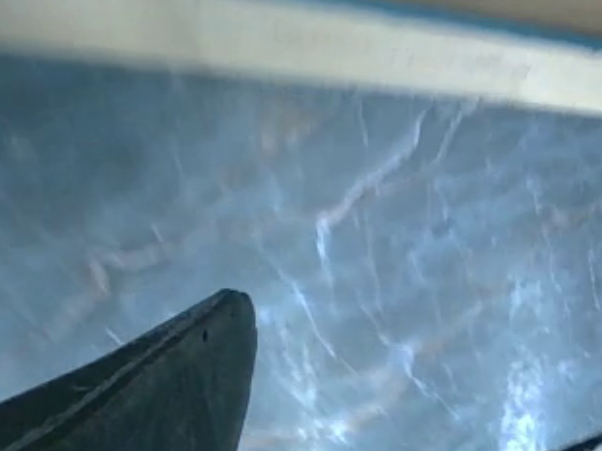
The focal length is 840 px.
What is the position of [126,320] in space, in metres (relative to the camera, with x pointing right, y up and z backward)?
(-0.036, -0.020, -0.195)

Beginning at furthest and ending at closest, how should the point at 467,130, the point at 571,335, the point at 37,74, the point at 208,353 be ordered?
the point at 571,335 → the point at 467,130 → the point at 37,74 → the point at 208,353

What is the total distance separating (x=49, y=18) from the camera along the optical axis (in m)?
0.146

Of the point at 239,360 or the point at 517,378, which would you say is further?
the point at 517,378

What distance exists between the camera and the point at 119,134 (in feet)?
0.573

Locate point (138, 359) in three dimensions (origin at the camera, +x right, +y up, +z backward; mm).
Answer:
(-20, -17, -117)

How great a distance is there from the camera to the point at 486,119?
19.9 centimetres

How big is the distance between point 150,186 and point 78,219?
1.5 centimetres

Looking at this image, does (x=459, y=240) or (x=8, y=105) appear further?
(x=459, y=240)

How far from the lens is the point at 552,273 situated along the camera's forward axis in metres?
0.231

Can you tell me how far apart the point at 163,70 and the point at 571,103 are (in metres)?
0.086

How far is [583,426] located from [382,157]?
0.446 feet

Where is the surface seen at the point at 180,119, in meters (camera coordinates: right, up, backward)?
(-0.023, 0.021, -0.177)

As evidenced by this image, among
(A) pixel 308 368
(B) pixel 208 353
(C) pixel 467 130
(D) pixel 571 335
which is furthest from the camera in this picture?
(D) pixel 571 335

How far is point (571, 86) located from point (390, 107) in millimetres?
41

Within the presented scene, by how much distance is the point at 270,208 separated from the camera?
0.632 feet

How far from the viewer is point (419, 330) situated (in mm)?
225

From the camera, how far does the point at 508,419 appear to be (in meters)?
0.255

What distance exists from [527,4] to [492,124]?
34 millimetres

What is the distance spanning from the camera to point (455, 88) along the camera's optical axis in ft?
0.557

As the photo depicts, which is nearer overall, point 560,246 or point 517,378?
point 560,246

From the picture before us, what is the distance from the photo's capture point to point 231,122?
0.591 ft
